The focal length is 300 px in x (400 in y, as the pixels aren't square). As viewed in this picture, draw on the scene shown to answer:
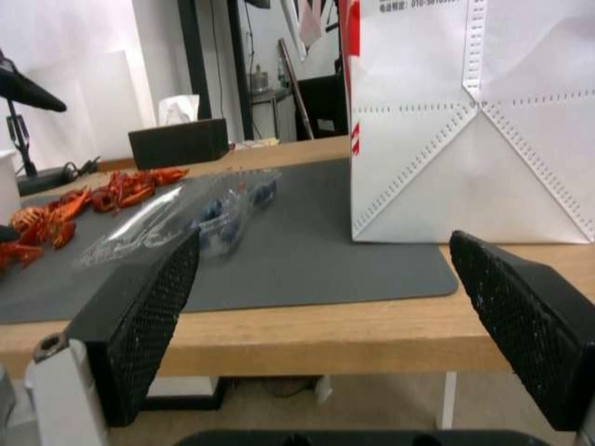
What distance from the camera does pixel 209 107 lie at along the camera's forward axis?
1006 millimetres

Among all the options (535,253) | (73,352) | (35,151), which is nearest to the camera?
(73,352)

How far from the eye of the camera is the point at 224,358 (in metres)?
0.217

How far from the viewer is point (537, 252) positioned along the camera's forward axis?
0.825 ft

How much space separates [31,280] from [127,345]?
0.364 meters

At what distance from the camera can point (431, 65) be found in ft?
0.767

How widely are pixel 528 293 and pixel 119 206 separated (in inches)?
22.63

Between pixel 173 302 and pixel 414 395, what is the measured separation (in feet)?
4.008

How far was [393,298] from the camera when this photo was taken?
0.744 ft

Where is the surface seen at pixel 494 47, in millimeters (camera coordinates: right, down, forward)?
(144, -100, 218)

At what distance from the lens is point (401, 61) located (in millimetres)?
240

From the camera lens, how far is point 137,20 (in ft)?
2.642

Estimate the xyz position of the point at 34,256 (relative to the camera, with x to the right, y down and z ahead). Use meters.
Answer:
(-0.334, 0.026, 0.376)

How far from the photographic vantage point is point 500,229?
260 millimetres

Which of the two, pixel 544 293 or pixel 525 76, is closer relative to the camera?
pixel 544 293

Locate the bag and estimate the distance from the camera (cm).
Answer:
(465, 142), 24.2 cm

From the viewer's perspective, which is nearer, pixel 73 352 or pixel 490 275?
pixel 73 352

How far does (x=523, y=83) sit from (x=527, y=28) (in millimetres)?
28
